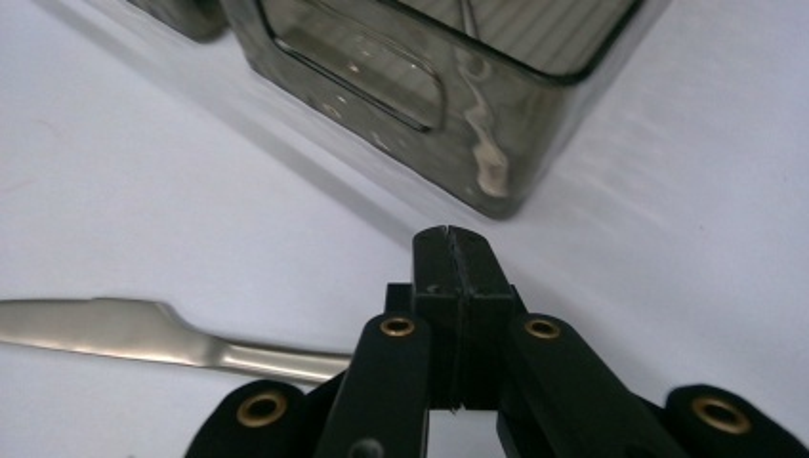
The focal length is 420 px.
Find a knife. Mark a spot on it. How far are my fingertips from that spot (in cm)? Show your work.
Where the fingertips would meet: at (436, 253), depth ~ 11.2 cm
Knife: at (119, 329), depth ~ 14.9 cm
Ahead = object depth - fingertip depth = 14.9 - 11.2 = 3.7 cm
Right of the fingertips ~ -11.2 cm
Down from the fingertips ~ 3.0 cm
Straight-line distance = sqrt(ahead**2 + right**2 + down**2) = sqrt(3.7**2 + (-11.2)**2 + 3.0**2) = 12.2 cm
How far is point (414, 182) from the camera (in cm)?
17.5
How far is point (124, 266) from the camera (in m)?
0.161
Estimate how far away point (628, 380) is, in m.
0.139
